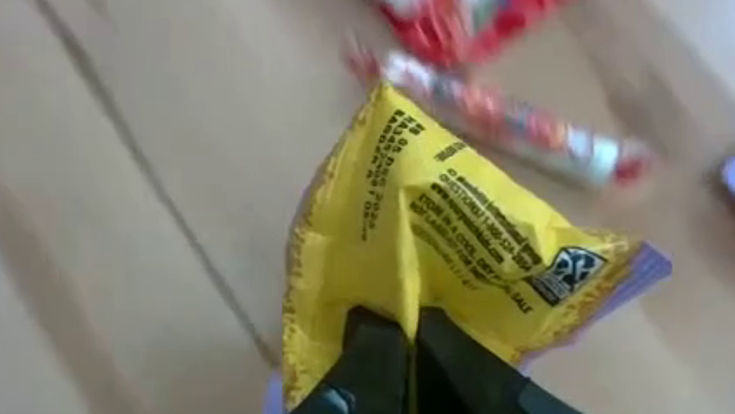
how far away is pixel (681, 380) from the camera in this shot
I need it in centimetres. 14.2 centimetres
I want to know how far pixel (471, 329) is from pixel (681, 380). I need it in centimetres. 7.5 centimetres
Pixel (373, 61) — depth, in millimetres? 157 millimetres
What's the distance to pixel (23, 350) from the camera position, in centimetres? 14.1 centimetres
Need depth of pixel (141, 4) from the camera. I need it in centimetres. 16.0 centimetres
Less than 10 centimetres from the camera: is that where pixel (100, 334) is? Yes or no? No
